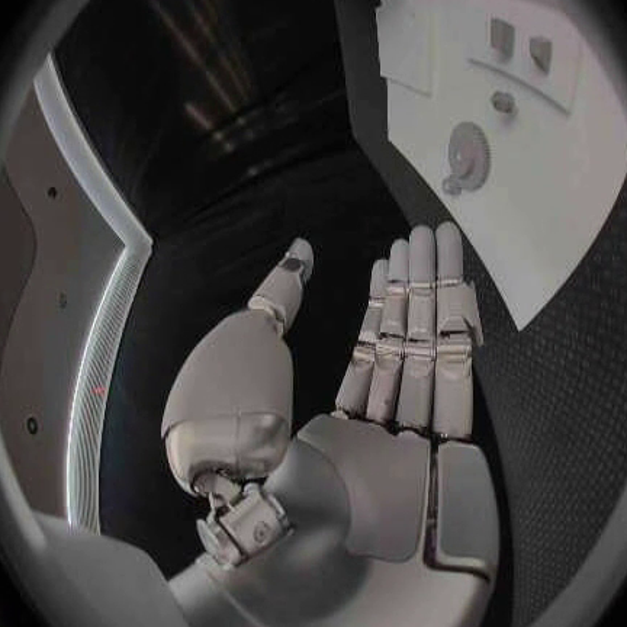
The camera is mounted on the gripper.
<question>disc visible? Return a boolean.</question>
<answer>true</answer>
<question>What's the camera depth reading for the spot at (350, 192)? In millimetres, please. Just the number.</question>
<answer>1134</answer>
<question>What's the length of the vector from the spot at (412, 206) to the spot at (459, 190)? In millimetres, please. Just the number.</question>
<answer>168</answer>
